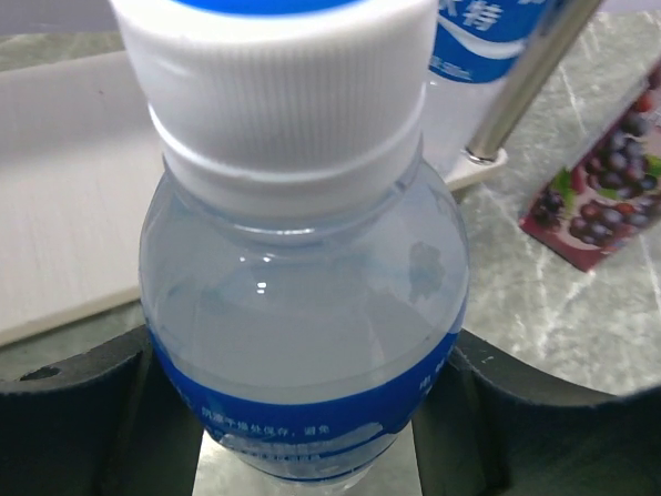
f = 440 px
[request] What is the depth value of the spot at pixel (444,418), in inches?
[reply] 3.5 inches, roughly.
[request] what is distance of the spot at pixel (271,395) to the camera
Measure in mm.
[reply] That's 66 millimeters.
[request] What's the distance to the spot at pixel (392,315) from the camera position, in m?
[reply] Roughly 0.066 meters.
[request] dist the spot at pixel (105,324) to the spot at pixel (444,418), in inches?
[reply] roughly 10.9 inches
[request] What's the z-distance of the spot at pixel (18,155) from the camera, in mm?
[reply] I'd say 280 millimeters.
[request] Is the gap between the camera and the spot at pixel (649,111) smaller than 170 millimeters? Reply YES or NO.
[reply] NO
